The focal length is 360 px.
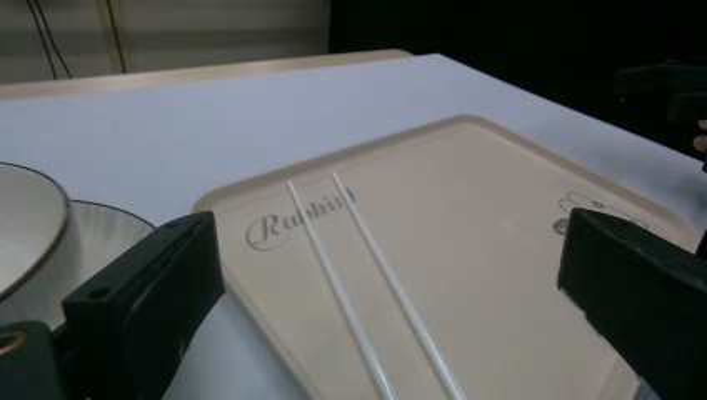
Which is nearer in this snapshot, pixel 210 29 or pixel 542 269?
pixel 542 269

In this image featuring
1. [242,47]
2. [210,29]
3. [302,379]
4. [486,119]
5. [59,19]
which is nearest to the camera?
[302,379]

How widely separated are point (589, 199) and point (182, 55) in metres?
1.572

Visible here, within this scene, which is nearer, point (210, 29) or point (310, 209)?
point (310, 209)

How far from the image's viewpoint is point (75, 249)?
0.488 feet

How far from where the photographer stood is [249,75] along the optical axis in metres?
0.484

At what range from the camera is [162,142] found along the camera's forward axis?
32.8 cm

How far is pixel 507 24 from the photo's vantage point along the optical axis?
38.47 inches

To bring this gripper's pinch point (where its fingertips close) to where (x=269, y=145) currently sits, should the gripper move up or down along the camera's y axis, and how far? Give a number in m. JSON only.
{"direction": "up", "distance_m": 0.060}

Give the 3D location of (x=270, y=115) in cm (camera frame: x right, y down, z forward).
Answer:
(-9.2, -9.4, 40.1)

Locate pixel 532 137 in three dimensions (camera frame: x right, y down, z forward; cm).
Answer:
(22.8, -8.0, 45.9)

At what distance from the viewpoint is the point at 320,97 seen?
46.3 cm

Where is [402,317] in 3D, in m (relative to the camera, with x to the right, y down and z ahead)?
(0.029, 0.071, 0.218)

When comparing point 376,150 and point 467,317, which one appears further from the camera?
point 376,150

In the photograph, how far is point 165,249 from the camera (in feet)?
0.231

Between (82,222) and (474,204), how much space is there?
0.947 ft

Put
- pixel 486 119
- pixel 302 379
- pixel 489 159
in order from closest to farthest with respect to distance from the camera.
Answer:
pixel 302 379
pixel 489 159
pixel 486 119

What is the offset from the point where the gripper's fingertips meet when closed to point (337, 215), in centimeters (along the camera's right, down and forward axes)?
(-2.2, 0.5, 16.8)

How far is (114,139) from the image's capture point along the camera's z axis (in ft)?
1.054

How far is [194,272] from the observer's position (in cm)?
7.6

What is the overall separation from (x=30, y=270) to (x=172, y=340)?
9.3 cm

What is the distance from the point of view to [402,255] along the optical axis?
259 mm

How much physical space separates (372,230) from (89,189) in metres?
0.212

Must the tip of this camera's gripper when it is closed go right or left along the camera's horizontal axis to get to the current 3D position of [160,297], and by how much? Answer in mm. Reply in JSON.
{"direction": "left", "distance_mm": 45}

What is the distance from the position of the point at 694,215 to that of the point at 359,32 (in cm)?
124.5

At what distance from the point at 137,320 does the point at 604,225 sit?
0.306 ft

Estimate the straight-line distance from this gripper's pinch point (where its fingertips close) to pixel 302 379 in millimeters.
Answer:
105
